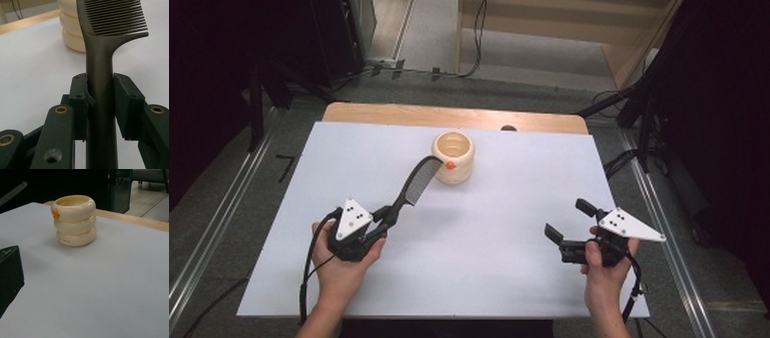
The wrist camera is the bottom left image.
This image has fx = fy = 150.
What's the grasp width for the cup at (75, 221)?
Something like 9.5 cm.
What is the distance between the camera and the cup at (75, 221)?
It's 33.2 cm away.
